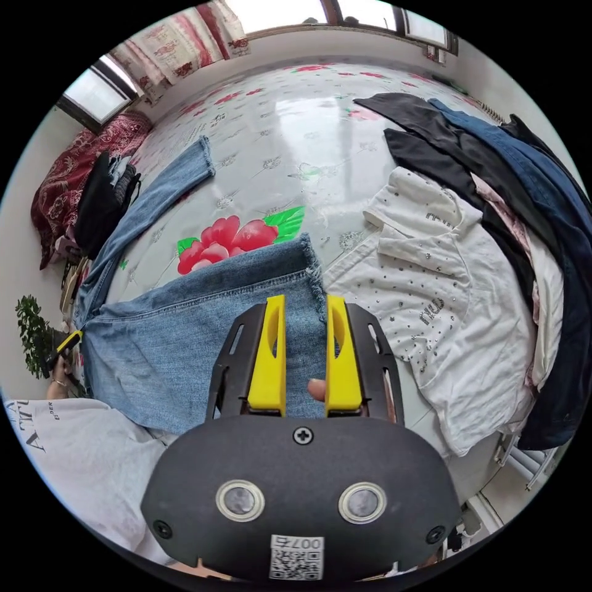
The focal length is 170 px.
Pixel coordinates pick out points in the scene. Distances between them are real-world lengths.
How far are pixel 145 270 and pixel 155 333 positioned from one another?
0.541 ft

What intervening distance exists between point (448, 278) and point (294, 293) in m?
0.21

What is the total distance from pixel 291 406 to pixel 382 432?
0.18 meters

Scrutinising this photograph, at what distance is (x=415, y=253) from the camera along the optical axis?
182 mm

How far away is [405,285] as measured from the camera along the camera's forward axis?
7.55 inches

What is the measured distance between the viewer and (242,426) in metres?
0.05

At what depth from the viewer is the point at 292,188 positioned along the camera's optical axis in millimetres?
255

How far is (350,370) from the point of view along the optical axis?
0.227 feet

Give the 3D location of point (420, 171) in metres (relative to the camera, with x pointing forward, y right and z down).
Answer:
(0.195, 0.210, -0.221)

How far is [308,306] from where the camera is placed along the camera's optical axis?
0.21 meters

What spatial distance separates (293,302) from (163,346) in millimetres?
249

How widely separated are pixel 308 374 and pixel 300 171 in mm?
329

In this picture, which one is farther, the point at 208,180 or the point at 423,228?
the point at 208,180

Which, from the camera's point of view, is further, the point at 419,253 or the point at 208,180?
the point at 208,180

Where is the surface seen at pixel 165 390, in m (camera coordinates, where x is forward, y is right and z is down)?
(0.240, -0.242, 0.162)

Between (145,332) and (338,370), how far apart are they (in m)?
0.38

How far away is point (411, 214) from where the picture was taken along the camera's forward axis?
0.20 m

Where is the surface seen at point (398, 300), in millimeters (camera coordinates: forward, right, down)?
(195, 127, -3)

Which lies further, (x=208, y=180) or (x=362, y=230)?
(x=208, y=180)

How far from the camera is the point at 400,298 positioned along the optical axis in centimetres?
19.4

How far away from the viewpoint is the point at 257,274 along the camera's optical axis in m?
0.23
